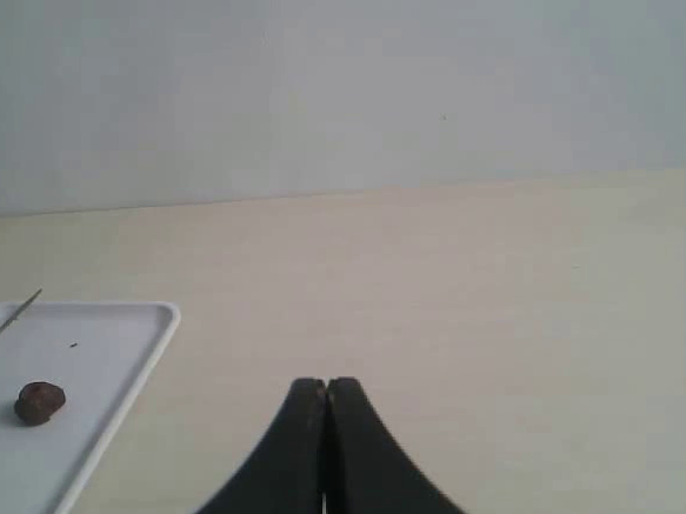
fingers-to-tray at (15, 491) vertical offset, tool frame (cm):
18 down
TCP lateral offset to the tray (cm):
18 left
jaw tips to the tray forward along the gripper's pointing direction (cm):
18
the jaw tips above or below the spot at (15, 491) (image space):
above
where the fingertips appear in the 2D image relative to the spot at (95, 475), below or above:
above
